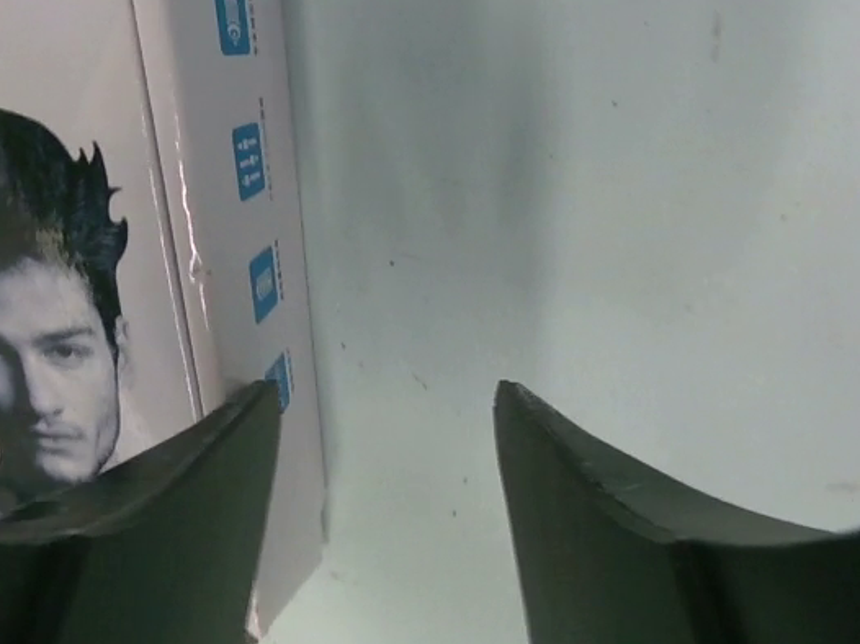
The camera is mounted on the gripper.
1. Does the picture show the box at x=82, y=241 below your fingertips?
No.
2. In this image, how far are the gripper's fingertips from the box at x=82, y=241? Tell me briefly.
I estimate 0.072 meters.
